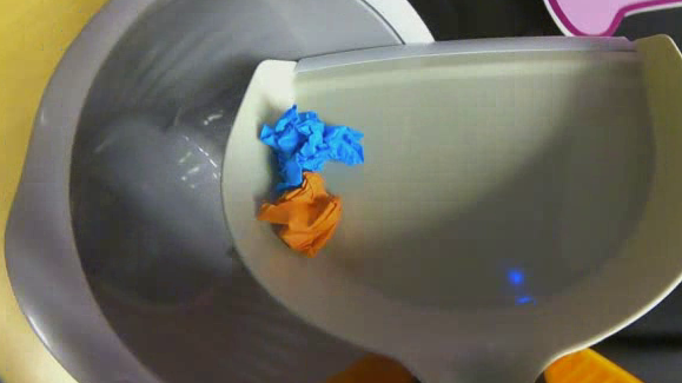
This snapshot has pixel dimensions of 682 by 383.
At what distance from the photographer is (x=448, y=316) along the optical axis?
0.456 ft

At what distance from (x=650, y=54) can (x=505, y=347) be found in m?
0.157

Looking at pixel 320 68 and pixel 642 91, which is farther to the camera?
pixel 320 68

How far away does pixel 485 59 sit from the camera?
0.149m

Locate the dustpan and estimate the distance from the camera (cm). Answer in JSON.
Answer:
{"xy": [477, 202], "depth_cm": 15.1}

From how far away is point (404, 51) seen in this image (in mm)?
166

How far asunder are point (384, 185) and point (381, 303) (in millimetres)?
58

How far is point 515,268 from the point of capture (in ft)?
0.456

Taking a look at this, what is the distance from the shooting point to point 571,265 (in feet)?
0.422

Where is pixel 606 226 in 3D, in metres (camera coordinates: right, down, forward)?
(0.106, 0.019, 0.126)

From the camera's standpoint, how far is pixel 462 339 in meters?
0.119

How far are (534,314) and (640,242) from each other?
0.181 feet

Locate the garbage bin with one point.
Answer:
(112,225)

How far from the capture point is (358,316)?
0.443ft

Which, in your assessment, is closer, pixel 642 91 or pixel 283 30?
pixel 642 91

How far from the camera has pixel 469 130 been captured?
0.154 metres

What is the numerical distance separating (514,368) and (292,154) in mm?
136

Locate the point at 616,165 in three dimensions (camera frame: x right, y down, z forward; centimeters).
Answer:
(11.4, -1.1, 12.7)
